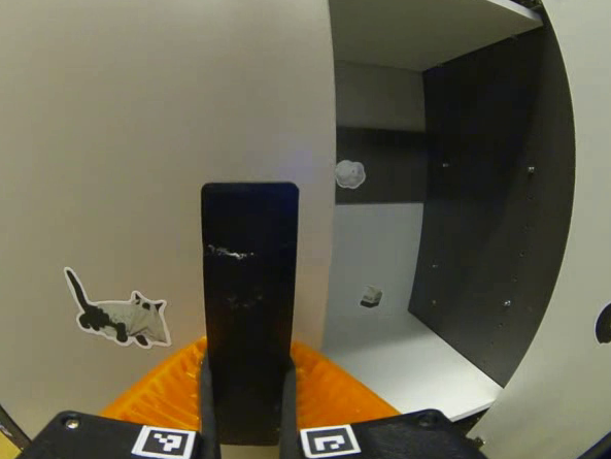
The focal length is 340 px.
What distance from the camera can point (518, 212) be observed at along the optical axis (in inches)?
11.95

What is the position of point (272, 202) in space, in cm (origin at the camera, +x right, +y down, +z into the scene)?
(-1.0, -1.0, 10.3)

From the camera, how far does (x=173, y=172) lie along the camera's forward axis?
131mm

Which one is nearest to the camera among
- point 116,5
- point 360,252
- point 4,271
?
point 116,5

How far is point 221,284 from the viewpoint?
0.108 m

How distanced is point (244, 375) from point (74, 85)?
0.167 m

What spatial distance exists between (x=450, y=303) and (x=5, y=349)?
50.4cm

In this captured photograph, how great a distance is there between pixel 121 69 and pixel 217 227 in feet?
0.325

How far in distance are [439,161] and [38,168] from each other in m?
0.477

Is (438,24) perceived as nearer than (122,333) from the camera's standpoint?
No

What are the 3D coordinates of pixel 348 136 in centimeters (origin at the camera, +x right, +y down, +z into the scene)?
(6.6, -15.0, 45.9)

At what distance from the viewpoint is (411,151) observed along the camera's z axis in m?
0.480

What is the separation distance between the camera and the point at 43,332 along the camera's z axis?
0.452ft

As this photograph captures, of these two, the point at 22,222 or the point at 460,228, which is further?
the point at 460,228

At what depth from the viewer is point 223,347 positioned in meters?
0.114

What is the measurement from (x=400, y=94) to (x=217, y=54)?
1.337ft

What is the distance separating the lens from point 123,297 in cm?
14.1

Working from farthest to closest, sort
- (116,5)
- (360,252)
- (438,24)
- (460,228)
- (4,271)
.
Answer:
(360,252)
(460,228)
(438,24)
(4,271)
(116,5)

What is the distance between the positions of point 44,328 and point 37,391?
76 millimetres

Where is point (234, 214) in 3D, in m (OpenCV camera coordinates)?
(-0.022, -0.005, 0.102)

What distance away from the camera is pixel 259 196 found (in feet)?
0.336

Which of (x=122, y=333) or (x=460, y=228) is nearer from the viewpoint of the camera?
(x=122, y=333)

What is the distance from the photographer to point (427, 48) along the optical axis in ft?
1.100
